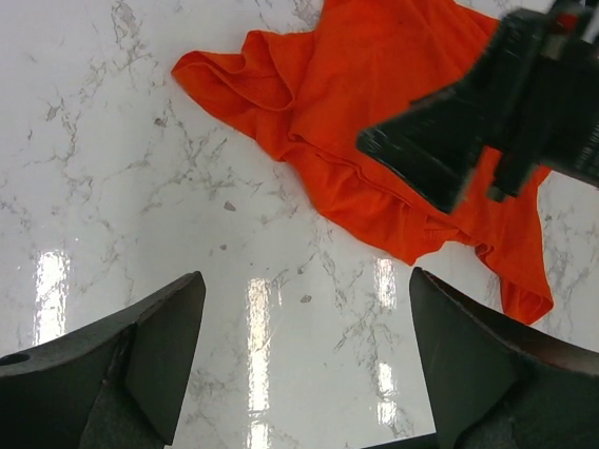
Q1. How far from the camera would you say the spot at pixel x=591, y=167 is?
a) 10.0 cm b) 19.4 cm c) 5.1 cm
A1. b) 19.4 cm

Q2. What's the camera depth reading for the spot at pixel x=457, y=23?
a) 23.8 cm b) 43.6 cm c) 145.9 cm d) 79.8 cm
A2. b) 43.6 cm

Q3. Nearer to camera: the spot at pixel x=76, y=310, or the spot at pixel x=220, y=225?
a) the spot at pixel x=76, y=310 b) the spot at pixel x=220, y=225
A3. a) the spot at pixel x=76, y=310

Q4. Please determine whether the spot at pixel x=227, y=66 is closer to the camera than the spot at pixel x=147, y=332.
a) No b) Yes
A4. a) No

